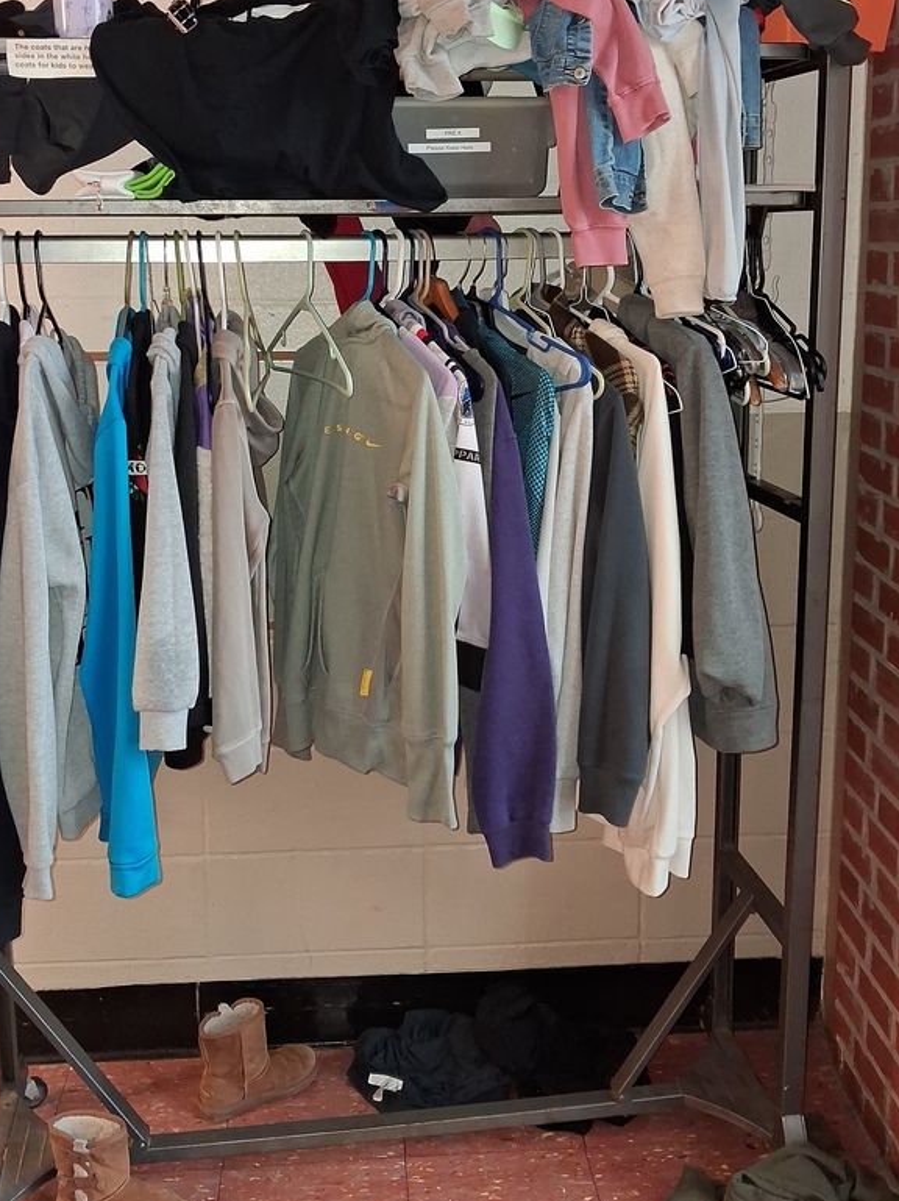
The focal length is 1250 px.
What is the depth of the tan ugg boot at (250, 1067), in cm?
224.9
